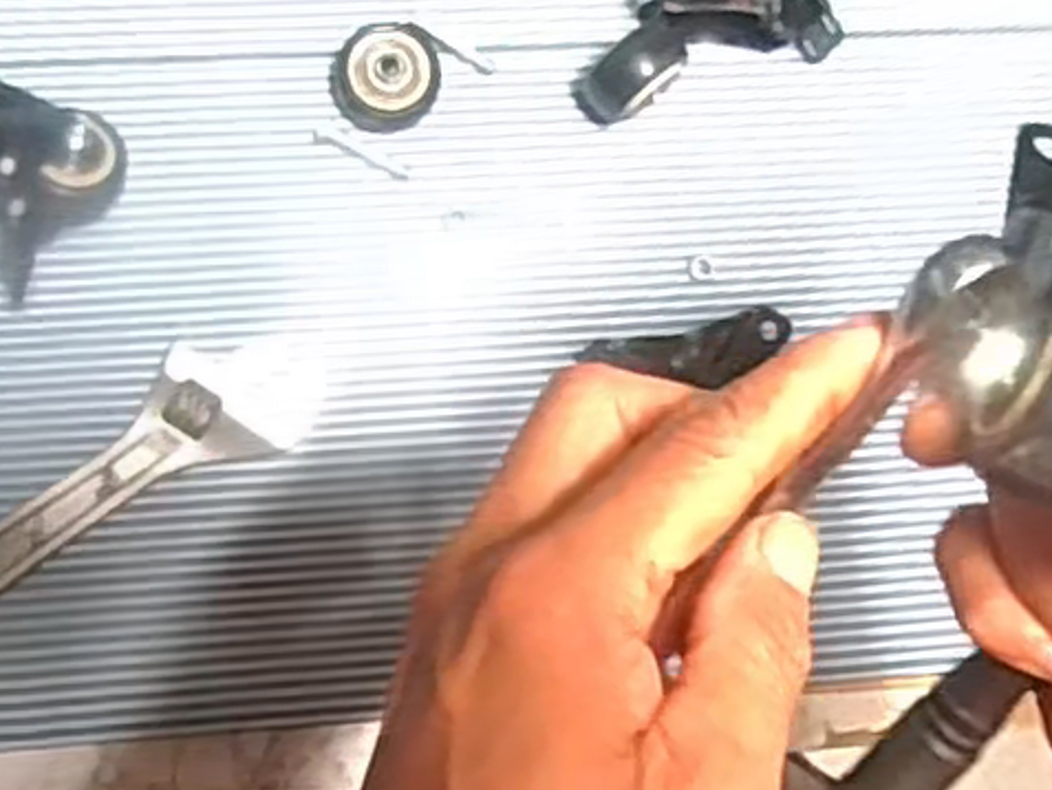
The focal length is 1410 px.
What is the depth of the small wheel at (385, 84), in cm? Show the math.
Edges: (328, 77), (441, 77)
Real size ~ 4.2 cm
Size in pixels = 441 - 328 = 113 px
Depth = focal length * real size / size in pixels = 1410 * 4.2 / 113 = 52.4 cm
